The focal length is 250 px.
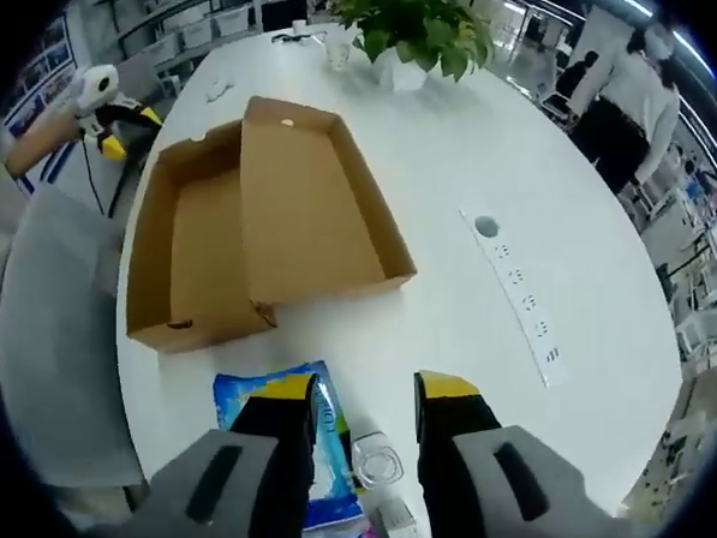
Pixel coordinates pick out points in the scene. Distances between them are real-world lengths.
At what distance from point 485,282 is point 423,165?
0.221 meters

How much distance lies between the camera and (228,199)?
34.5 cm

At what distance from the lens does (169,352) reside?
239 millimetres

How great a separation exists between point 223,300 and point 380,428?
0.232m

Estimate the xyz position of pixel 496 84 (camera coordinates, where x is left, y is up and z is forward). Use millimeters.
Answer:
(-500, 670, 635)

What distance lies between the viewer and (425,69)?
420mm

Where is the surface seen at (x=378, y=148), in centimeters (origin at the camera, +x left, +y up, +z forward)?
(-3.5, 21.0, 40.5)

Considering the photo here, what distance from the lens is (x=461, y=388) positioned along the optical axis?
8.8 cm

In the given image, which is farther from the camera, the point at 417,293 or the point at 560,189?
the point at 560,189

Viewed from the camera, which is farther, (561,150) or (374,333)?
(561,150)

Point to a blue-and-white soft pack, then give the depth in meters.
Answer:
(328, 453), 0.188 meters

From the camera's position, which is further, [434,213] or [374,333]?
[434,213]

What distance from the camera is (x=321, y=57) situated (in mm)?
641

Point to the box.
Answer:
[255,220]

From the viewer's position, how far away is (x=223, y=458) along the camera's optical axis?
0.047 meters

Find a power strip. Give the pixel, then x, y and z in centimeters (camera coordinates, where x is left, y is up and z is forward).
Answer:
(521, 298), at (-22.3, -4.1, 29.3)

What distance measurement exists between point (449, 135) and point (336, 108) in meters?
0.245

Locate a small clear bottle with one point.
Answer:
(377, 466)

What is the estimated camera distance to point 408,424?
229 mm

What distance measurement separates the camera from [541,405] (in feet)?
0.748

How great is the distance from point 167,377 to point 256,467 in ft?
0.981
